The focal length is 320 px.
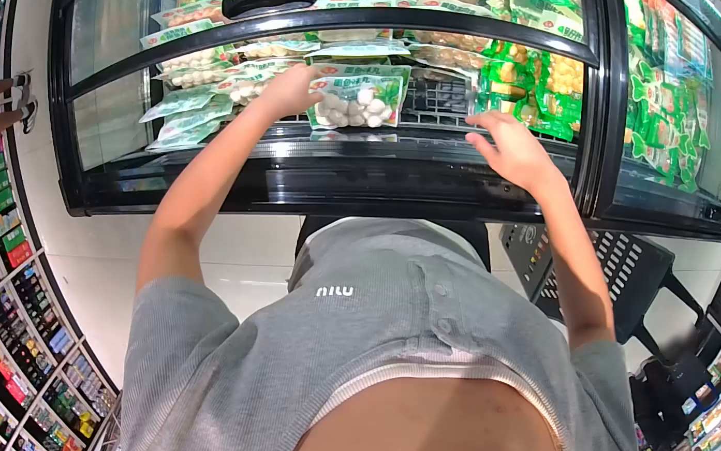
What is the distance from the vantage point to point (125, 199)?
1.309 m

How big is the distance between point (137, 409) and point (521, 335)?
0.256 m

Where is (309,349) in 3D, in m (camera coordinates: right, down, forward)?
(-0.030, 0.074, 0.177)

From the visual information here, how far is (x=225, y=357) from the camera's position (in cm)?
17.0

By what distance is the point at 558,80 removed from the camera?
555 millimetres

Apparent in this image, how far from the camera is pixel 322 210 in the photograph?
1.687 feet

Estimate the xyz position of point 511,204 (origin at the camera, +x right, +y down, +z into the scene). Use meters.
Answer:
(0.208, -0.033, 0.405)

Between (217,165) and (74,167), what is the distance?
1.284 ft

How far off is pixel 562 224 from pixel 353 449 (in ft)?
1.041

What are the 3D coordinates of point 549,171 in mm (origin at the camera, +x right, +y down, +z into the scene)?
(217, -67, 317)

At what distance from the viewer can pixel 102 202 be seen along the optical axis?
1144 mm

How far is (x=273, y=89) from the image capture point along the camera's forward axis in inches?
15.23

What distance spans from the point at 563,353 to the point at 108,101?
3.408 feet

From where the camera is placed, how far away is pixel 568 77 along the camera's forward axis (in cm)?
55.5

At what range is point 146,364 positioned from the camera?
0.521ft

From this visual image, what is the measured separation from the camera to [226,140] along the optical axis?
1.106ft
